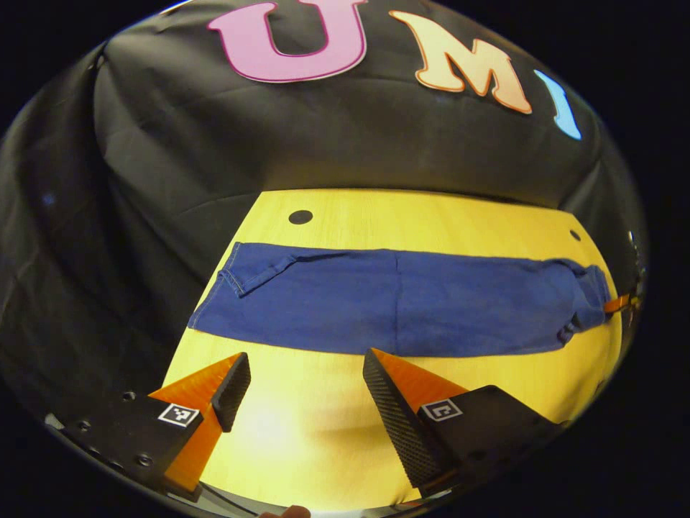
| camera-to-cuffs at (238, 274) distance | 40.3 centimeters |
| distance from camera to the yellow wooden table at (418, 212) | 53.2 centimeters |
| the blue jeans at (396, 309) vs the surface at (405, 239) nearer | The blue jeans at (396, 309) |
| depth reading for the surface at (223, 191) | 59.8 centimeters |
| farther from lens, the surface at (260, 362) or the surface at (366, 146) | The surface at (366, 146) |
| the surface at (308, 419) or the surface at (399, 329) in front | The surface at (308, 419) |
